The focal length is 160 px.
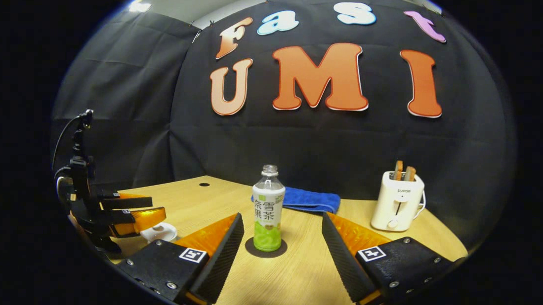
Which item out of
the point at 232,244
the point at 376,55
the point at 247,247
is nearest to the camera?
the point at 232,244

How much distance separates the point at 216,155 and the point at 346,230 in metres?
0.77

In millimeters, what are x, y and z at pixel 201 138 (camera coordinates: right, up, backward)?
(-392, 86, -826)

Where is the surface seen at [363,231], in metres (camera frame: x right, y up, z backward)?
(0.070, -0.071, -0.093)

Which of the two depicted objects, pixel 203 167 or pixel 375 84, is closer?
pixel 375 84

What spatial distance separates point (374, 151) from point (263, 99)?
48.3cm

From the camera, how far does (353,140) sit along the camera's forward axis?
486 mm

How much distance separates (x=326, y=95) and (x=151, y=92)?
1047mm

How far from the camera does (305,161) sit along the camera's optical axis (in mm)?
584

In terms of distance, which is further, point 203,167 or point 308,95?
point 203,167

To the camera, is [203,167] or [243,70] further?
[203,167]

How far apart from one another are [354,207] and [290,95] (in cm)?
53.2

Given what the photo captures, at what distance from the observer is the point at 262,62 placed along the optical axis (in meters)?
0.60

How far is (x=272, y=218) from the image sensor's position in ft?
0.87

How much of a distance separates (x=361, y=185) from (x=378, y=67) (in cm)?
49.2

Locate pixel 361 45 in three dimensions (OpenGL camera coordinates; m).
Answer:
(0.325, 0.447, -0.381)

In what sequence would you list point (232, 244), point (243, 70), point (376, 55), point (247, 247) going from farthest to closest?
1. point (243, 70)
2. point (376, 55)
3. point (247, 247)
4. point (232, 244)

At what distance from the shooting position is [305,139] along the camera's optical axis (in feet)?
1.87

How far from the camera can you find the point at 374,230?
12.69 inches

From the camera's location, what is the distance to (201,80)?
0.80 metres

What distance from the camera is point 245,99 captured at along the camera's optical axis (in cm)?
66.1

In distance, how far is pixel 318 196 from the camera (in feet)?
1.77

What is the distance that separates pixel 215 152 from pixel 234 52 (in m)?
0.62
